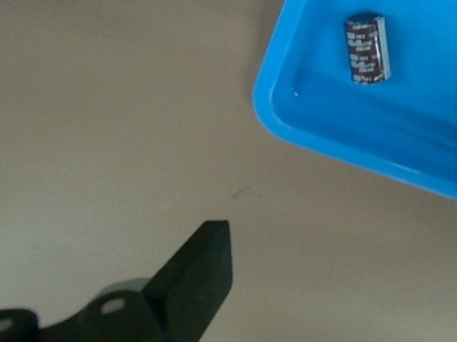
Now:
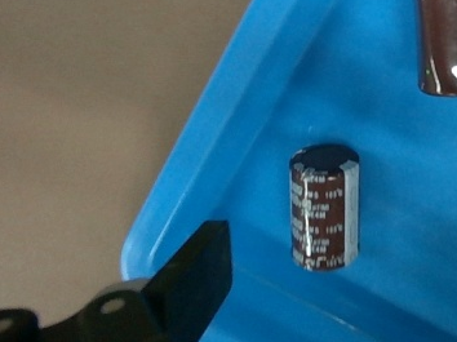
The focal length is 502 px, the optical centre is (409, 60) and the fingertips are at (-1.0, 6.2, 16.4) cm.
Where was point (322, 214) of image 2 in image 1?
[368, 48]
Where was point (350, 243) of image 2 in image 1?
[385, 66]
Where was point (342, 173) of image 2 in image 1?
[376, 22]
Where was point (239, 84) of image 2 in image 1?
out of view
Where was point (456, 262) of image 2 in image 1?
[450, 74]
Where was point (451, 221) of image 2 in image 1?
[443, 48]
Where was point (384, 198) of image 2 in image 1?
[401, 41]
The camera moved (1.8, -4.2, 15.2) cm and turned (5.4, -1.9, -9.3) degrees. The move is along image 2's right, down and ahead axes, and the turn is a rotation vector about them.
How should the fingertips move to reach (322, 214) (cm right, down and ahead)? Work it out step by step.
Same point in image 1: (368, 48)
Lens distortion: small
With the camera's turn undone = (368, 48) rotated by (-5.4, 1.9, 9.3) degrees = (383, 90)
Shift in y = 90 - 214 = -124 px
Pixels from centre = 90 - 60 = 30 px
Depth = (focal length * move down - pixels from centre * move ahead) / shift = (502 * (-4.2) - 30 * 15.2) / (-124) = (-2108.4 - 456) / (-124) = -2564.4 / (-124) = 20.7 cm
Right of the camera = (x - centre x) * depth / focal length = (322 - 409) * 20.7 / 502 = -3.6 cm
Down from the camera = (y - centre y) * depth / focal length = (214 - 60) * 20.7 / 502 = 6.4 cm
Offset = (right, down, depth) - fingertips = (-3.6, 6.4, 20.7) - (-1.0, 6.2, 16.4) = (-2.6, 0.2, 4.3) cm
Between the fingers? no
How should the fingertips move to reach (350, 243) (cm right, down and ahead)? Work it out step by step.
Same point in image 1: (385, 66)
Lens distortion: small
With the camera's turn undone = (385, 66) rotated by (-5.4, 1.9, 9.3) degrees = (397, 111)
Shift in y = 111 - 243 = -132 px
Pixels from centre = 111 - 60 = 51 px
Depth = (focal length * move down - pixels from centre * move ahead) / shift = (502 * (-4.2) - 51 * 15.2) / (-132) = (-2108.4 - 775.2) / (-132) = -2883.6 / (-132) = 21.8 cm
Right of the camera = (x - centre x) * depth / focal length = (350 - 409) * 21.8 / 502 = -2.6 cm
Down from the camera = (y - centre y) * depth / focal length = (243 - 60) * 21.8 / 502 = 7.9 cm
Offset = (right, down, depth) - fingertips = (-2.6, 7.9, 21.8) - (-1.0, 6.2, 16.4) = (-1.6, 1.7, 5.4) cm
Between the fingers? no
